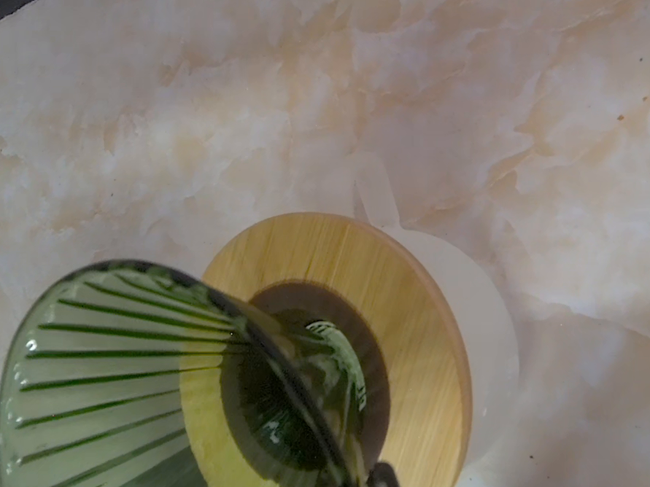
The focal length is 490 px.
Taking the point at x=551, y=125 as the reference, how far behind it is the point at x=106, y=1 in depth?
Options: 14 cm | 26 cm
14 cm
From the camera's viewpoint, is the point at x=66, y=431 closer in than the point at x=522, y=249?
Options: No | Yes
Yes
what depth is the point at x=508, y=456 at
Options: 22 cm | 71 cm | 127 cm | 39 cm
22 cm
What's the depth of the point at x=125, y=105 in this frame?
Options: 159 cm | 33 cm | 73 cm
33 cm
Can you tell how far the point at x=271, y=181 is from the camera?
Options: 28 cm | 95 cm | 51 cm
28 cm
